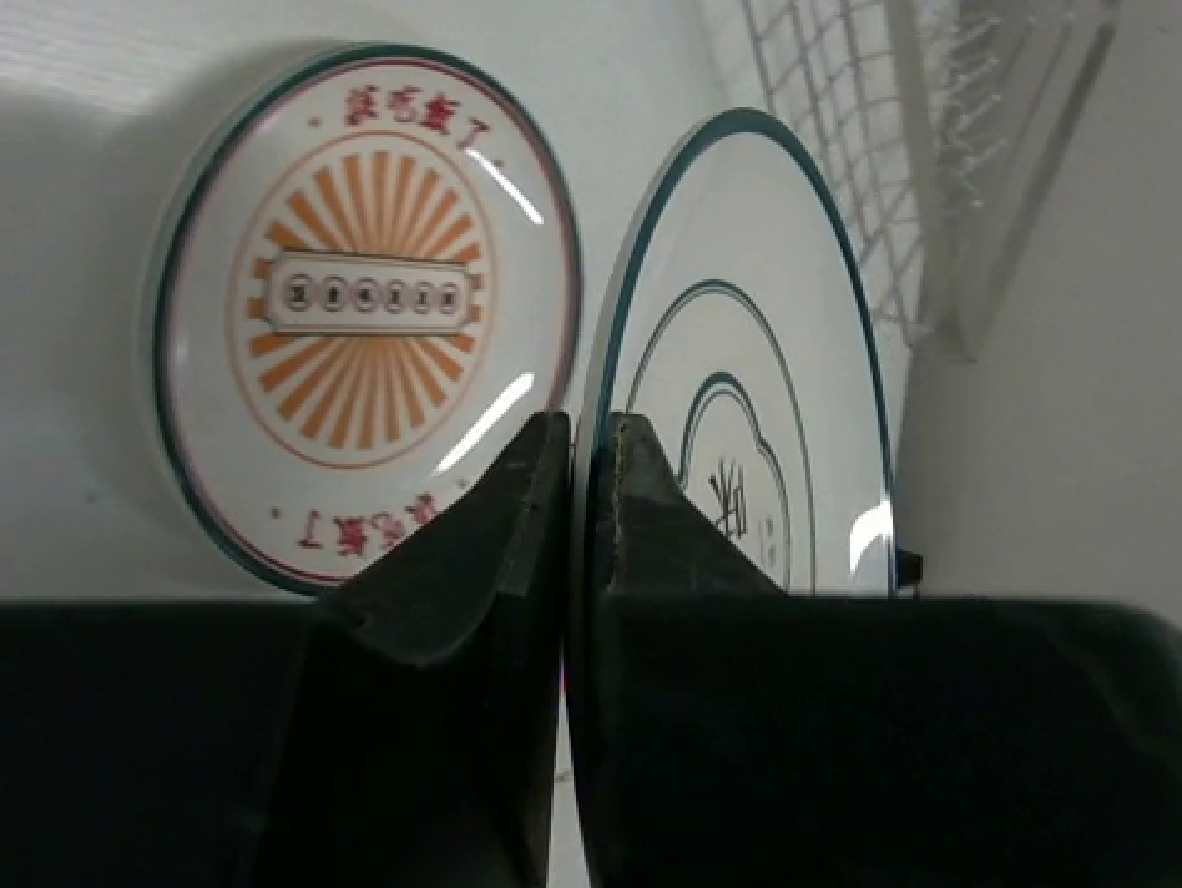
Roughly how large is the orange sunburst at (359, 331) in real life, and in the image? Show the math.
True span ≈ 10.9 cm
Edges: (348, 467), (377, 134)
Span in pixels = √((377 - 348)² + (467 - 134)²) = 334 px
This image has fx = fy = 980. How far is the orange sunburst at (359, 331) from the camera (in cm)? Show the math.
Depth = focal length · true span / span in pixels = 980 · 10.9 / 334 = 32.0 cm
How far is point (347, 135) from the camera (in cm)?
30.1
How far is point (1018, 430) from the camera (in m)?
0.817
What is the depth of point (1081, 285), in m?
0.785
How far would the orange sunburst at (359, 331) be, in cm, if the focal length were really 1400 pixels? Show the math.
Depth = focal length · true span / span in pixels = 1400 · 10.9 / 334 = 45.7 cm
